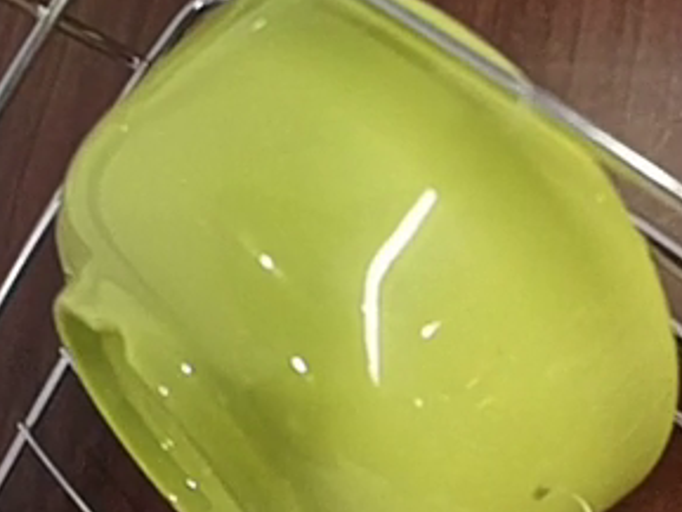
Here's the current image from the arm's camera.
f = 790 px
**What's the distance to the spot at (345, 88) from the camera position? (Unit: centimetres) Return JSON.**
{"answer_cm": 9.2}

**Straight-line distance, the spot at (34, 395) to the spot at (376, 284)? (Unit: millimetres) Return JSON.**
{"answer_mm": 197}

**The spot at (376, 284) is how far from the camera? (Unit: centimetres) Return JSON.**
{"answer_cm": 8.9}

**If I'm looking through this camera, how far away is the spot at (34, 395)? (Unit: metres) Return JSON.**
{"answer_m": 0.249}

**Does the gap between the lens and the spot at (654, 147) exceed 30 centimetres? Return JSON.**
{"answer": false}

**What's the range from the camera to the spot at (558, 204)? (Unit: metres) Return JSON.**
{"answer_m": 0.090}

